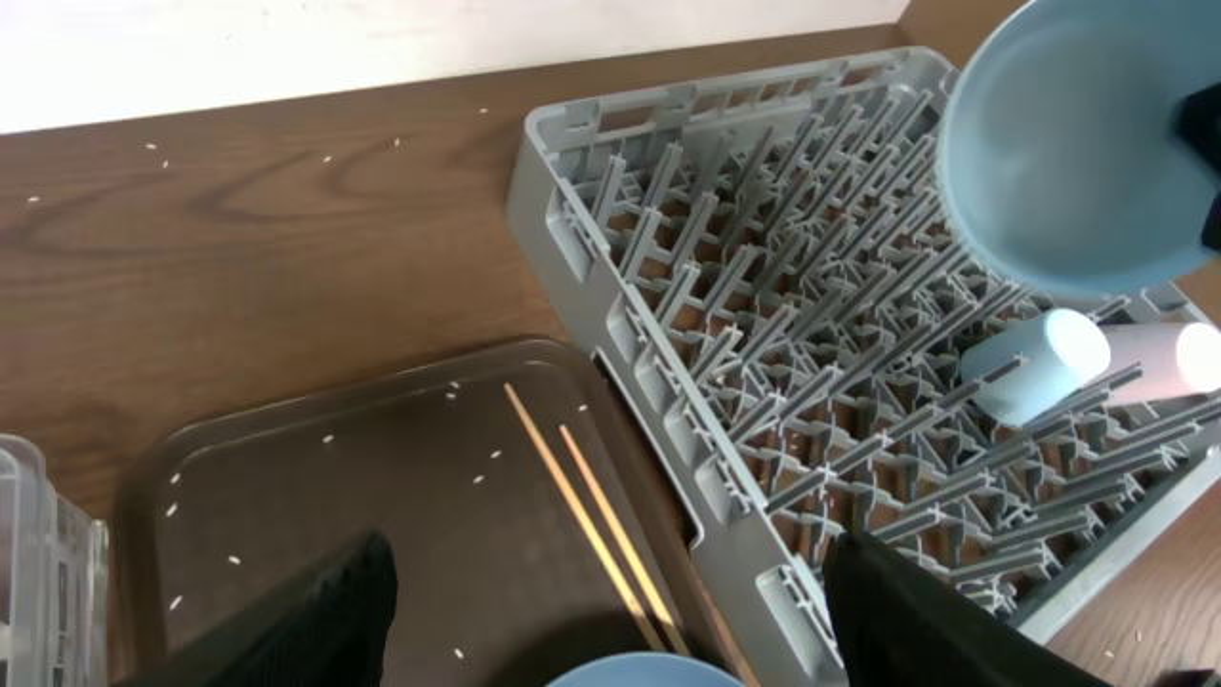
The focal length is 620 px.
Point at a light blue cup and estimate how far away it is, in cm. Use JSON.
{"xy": [1031, 363], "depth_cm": 46.7}
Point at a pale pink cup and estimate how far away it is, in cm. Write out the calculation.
Pixel: (1174, 359)
Opposite edges: (1161, 324), (1166, 398)
Size in the image = √((1166 − 1161)² + (398 − 324)²) = 74 px
Actual size ≈ 6.2 cm
Depth = focal length × actual size / size in the image = 620 × 6.2 / 74 = 51.9 cm
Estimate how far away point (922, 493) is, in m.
0.480
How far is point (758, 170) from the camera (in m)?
0.582
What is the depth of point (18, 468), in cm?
26.7
